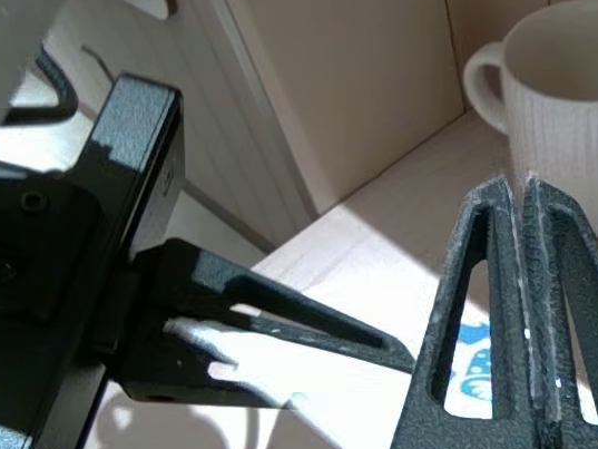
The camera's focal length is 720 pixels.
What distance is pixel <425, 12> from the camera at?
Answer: About 41.5 cm
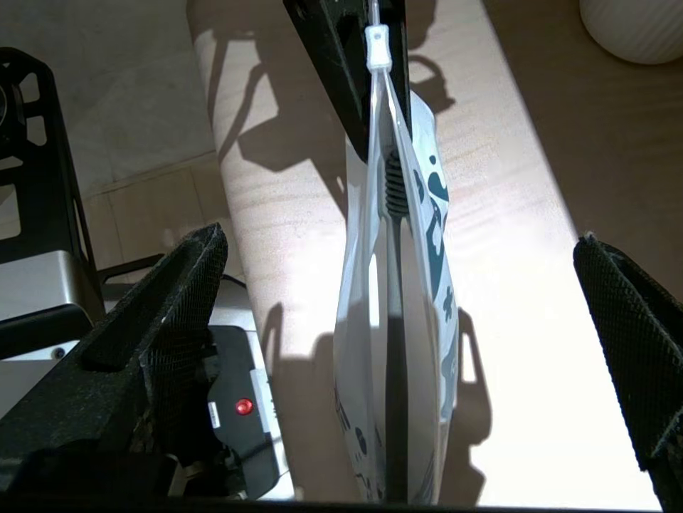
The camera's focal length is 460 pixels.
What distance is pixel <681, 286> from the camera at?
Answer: About 27.2 cm
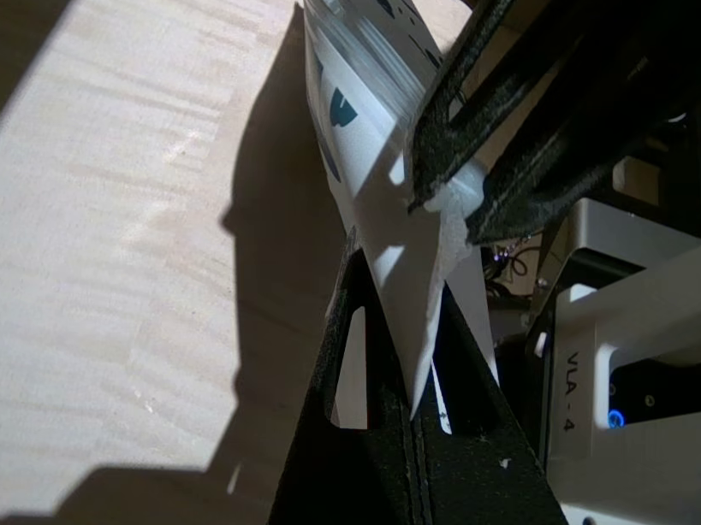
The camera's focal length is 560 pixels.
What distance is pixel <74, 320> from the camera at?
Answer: About 20.0 cm
